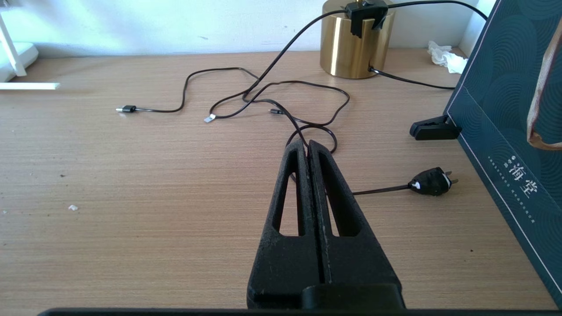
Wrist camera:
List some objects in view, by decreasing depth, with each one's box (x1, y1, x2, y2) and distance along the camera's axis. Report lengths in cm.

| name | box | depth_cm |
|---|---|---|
| crumpled white tissue | [427, 41, 467, 74] | 52.0 |
| gold metal lamp base | [320, 0, 395, 79] | 47.9 |
| black clip | [410, 115, 462, 140] | 39.1 |
| black power plug | [408, 167, 458, 196] | 33.4 |

